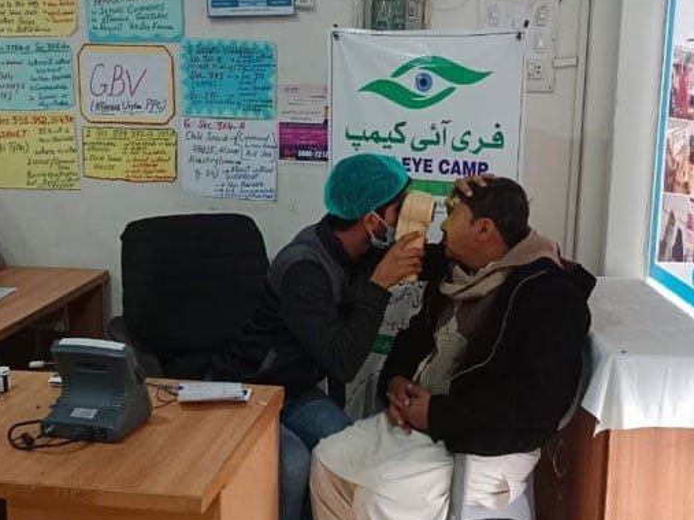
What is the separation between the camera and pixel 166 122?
3261mm

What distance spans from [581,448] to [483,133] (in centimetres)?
107

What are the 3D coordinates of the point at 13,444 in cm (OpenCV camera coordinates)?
(-63, 35, 168)

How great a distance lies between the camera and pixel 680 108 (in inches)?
105

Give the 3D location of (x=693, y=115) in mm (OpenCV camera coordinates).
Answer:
(1007, -420, 2567)

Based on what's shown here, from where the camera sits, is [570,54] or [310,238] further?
[570,54]

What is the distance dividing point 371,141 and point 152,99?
0.87 meters

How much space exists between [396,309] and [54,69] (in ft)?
5.11

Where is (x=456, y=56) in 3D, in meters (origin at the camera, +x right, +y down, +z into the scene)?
(0.35, -0.65, 2.85)

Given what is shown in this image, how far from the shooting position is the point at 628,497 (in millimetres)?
2118

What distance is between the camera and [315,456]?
7.24 feet

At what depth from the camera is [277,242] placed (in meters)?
3.28

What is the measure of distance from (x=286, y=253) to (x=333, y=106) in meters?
0.84

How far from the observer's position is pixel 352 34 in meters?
2.91

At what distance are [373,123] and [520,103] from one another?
1.58 ft

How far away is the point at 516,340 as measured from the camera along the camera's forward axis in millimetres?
2080

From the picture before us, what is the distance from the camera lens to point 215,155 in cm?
324

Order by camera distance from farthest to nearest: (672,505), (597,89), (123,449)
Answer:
(597,89), (672,505), (123,449)

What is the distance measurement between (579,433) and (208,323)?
1225 millimetres

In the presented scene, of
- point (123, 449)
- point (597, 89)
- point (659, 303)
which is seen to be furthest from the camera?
point (597, 89)

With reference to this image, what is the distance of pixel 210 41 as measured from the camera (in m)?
3.17

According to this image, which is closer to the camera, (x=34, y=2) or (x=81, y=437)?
(x=81, y=437)
